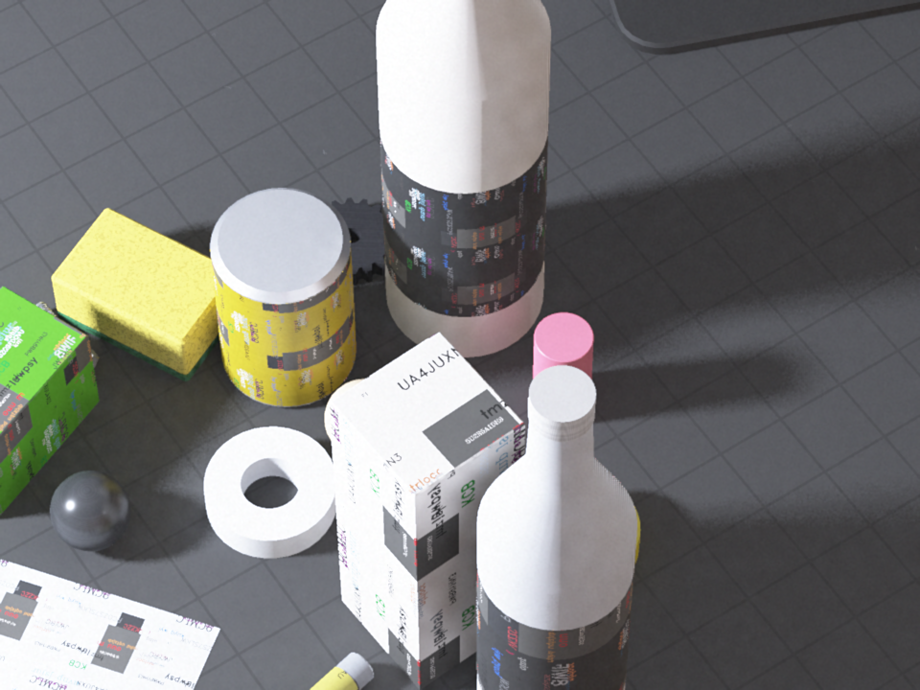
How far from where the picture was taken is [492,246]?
1865 millimetres

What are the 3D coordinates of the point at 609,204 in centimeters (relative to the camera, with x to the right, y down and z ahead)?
(8.5, -8.0, 200.6)

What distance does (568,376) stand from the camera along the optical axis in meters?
1.585

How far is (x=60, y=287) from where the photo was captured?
76.13 inches

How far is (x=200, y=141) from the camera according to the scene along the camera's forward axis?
6.665 feet

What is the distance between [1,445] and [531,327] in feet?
1.006

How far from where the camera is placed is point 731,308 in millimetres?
1967

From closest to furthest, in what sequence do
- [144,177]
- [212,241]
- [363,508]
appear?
[363,508], [212,241], [144,177]

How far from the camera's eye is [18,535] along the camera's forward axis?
1.889 m

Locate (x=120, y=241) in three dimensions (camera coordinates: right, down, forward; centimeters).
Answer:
(-18.7, -5.7, 194.5)

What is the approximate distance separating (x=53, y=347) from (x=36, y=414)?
0.120 feet

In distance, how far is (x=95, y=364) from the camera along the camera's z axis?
6.379 ft

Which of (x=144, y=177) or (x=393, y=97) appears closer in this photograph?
(x=393, y=97)

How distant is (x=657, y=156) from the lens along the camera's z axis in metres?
2.024

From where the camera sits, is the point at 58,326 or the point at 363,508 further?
the point at 58,326

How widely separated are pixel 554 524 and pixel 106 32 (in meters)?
0.574

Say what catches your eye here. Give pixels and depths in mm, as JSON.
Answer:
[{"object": "box", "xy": [418, 501], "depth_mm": 1678}, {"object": "can", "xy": [284, 296], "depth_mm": 1842}]

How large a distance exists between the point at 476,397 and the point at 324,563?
21.4 cm
